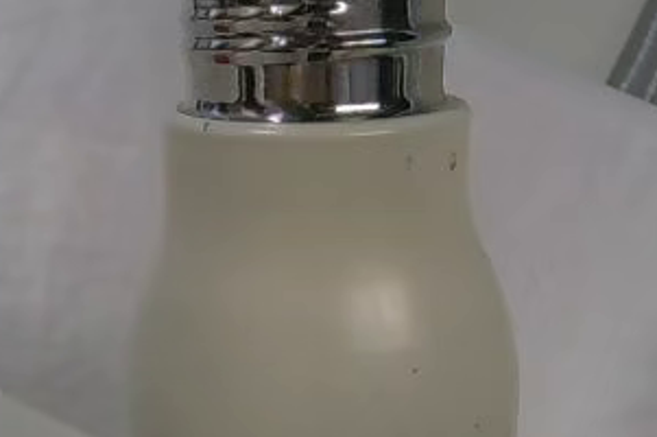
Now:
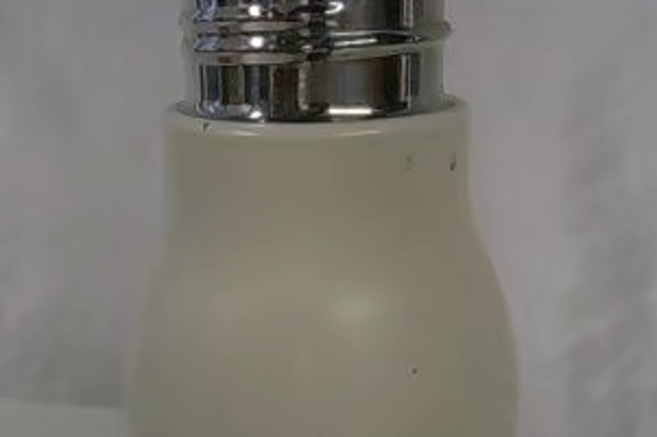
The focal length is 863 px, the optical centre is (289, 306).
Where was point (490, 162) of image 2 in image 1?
[569, 361]
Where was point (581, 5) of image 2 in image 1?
out of view
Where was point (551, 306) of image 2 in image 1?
out of view
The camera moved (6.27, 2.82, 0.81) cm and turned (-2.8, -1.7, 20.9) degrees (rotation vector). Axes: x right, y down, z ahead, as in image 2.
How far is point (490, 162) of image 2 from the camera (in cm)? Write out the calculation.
In image 1: (569, 361)
Lens distortion: small
With the camera's turn undone = (569, 361) rotated by (2.8, 1.7, -20.9) degrees = (591, 211)
Disparity in x = 591 - 490 = 101 px
Pixels from centre = 591 - 289 = 302 px
Depth = (focal length * move right - pixels from centre * move ahead) / disparity = (863 * 6.27 - 302 * 0.81) / 101 = (5411.01 - 244.62) / 101 = 5166.39 / 101 = 51.2 cm
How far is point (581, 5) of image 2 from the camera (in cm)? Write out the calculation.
In image 1: out of view, so can't triangulate
Estimated depth: about 48.0 cm
